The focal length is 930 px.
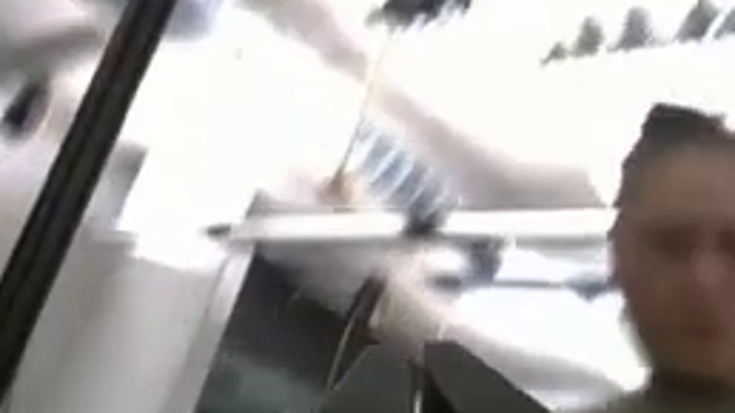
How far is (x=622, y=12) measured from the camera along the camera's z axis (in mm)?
2477

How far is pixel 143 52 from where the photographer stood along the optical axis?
840mm

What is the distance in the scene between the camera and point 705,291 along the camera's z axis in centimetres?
68.5

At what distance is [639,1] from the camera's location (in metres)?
2.459

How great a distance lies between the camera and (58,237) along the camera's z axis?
2.604 feet
